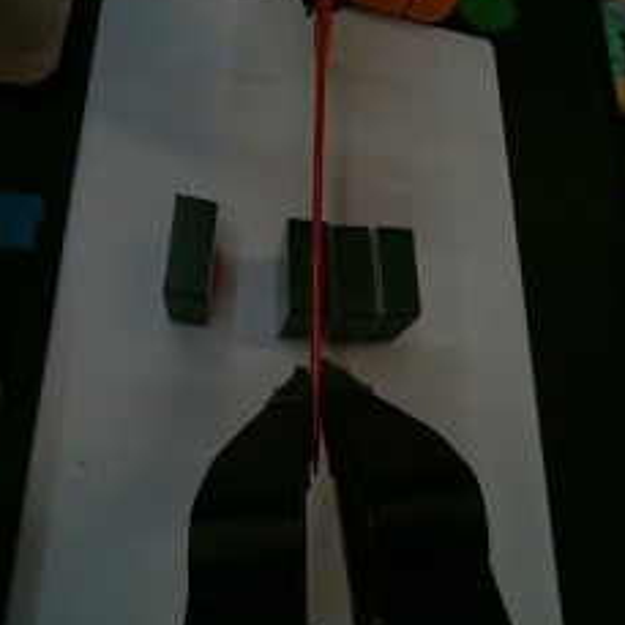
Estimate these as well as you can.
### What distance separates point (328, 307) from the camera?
17.3 cm

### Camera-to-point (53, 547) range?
16.2 cm

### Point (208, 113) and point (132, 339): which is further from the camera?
Point (208, 113)

